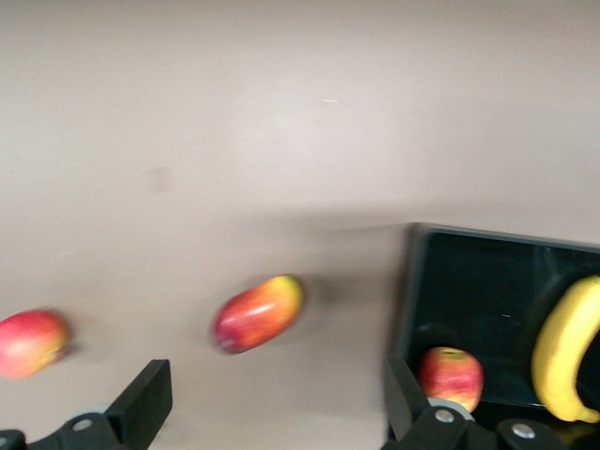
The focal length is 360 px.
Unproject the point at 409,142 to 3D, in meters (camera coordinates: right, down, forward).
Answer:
(0.122, -0.099, 0.417)

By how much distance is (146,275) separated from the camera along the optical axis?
0.467 meters

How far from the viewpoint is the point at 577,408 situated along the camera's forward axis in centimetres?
44.0

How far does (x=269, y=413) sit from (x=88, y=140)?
1.393 ft

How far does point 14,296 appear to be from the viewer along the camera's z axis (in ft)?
1.595

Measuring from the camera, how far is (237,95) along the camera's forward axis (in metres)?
0.421

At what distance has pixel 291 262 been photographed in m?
0.452

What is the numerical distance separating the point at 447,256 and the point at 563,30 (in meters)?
0.272

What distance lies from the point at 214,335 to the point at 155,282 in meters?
0.110

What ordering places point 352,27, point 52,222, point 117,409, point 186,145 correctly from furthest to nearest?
point 52,222, point 186,145, point 352,27, point 117,409

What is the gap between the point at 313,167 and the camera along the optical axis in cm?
43.0

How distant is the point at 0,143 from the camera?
450 mm

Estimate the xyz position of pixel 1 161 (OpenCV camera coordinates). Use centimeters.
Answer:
(-38.0, -8.5, 45.4)

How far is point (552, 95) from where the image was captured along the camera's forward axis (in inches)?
15.67

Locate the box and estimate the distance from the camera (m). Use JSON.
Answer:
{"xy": [469, 281], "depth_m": 0.441}

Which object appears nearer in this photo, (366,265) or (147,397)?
(147,397)

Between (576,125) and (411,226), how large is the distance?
0.693 ft
